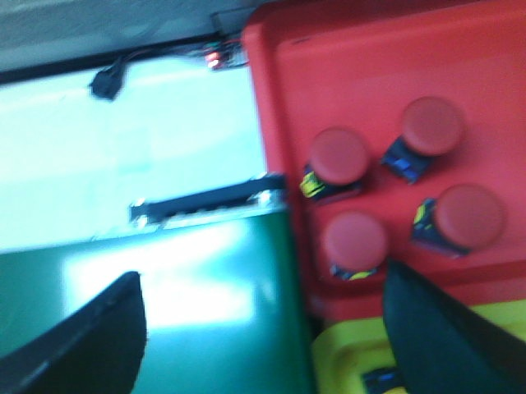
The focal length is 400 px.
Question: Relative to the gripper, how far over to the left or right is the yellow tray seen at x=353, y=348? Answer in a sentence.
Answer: The sideways correction needed to align the end effector with the yellow tray seen at x=353, y=348 is 0.061m to the right.

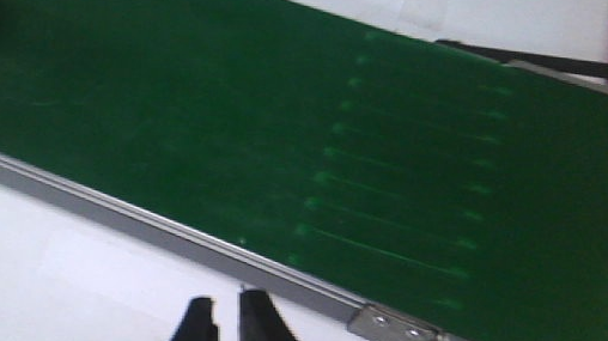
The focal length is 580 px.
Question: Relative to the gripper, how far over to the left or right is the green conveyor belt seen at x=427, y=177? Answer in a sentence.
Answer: The sideways correction needed to align the end effector with the green conveyor belt seen at x=427, y=177 is 0.099m to the right.

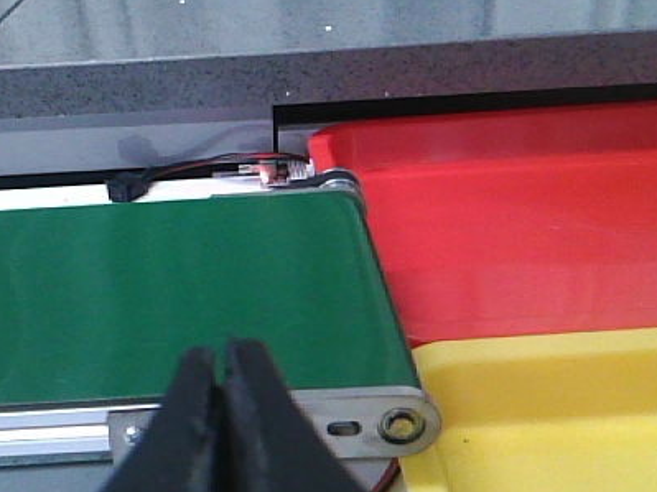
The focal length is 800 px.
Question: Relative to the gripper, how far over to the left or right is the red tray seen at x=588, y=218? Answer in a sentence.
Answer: The sideways correction needed to align the end effector with the red tray seen at x=588, y=218 is 0.227m to the right.

